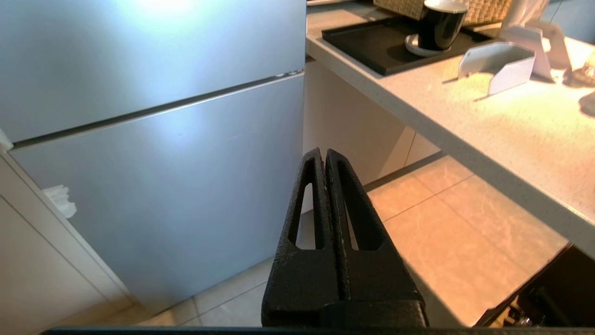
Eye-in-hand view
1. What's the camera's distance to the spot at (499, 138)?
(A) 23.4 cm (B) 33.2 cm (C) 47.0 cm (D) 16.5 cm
C
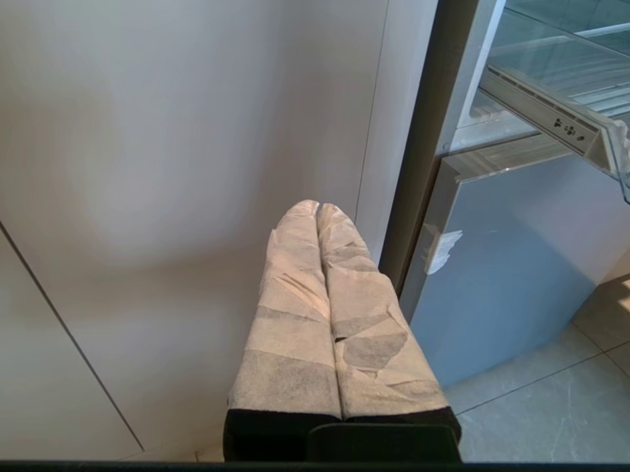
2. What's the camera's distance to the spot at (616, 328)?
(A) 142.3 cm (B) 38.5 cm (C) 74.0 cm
A
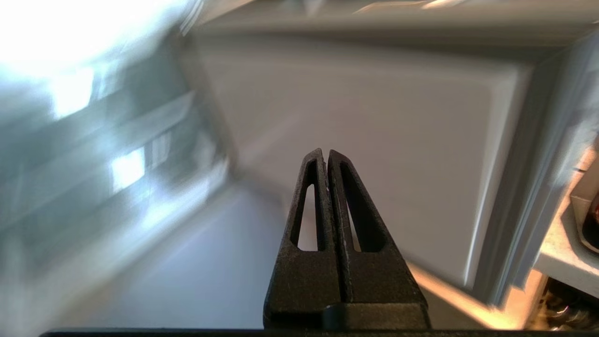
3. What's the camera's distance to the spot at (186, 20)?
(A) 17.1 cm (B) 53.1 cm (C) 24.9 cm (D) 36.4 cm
B
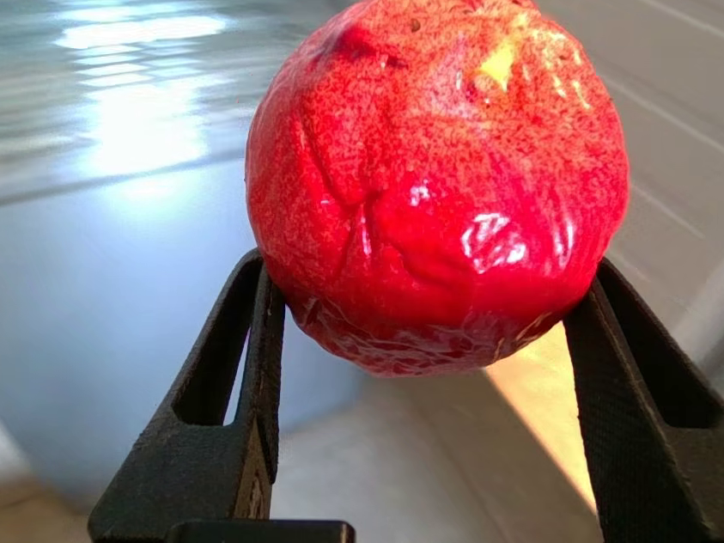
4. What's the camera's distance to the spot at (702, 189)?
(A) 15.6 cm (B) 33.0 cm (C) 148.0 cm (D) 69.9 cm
B
